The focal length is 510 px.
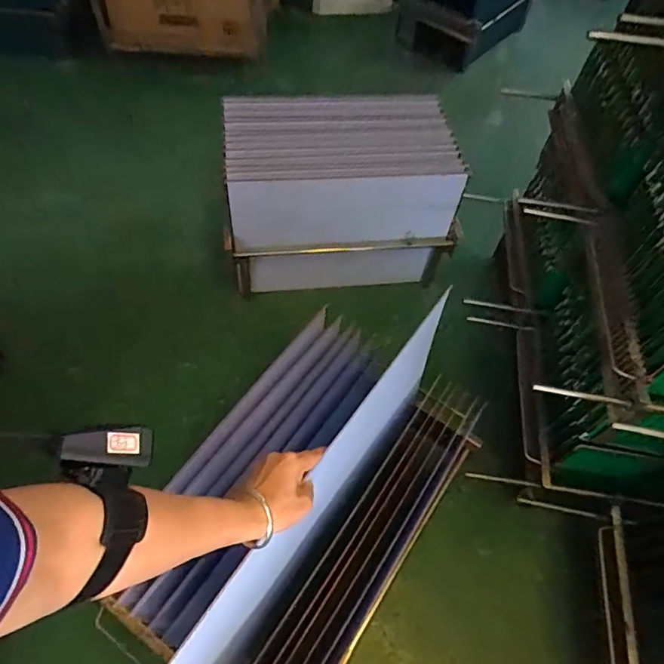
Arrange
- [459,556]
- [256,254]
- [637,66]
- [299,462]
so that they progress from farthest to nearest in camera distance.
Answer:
[256,254] > [459,556] > [637,66] > [299,462]

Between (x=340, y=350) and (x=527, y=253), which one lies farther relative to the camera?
(x=527, y=253)

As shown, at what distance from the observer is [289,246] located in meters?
1.388

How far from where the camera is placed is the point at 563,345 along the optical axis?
3.568 feet

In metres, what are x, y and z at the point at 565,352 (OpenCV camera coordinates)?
(0.492, 0.044, 1.070)

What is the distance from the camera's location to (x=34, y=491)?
31.2cm

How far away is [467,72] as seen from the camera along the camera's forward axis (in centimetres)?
250.0

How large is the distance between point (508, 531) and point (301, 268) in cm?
88.0

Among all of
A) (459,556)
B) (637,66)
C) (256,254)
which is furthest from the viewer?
(256,254)

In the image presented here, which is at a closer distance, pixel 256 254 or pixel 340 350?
pixel 340 350

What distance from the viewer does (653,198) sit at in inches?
31.57

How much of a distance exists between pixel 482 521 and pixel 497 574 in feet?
0.413

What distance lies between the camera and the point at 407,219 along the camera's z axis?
1362 millimetres

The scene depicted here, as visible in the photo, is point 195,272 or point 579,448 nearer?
point 579,448

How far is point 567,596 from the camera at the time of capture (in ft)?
3.741

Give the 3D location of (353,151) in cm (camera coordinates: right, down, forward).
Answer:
(5.4, -45.4, 127.6)

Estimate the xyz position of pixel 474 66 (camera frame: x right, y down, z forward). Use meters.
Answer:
(0.704, -1.313, 2.515)

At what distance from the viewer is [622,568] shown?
38.24 inches

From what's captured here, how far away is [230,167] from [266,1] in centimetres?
167.0

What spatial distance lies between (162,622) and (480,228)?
1.308 metres

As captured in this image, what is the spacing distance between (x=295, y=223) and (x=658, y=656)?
3.785ft

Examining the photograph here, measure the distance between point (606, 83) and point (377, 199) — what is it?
544mm

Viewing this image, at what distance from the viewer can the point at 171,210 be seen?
4.505 feet
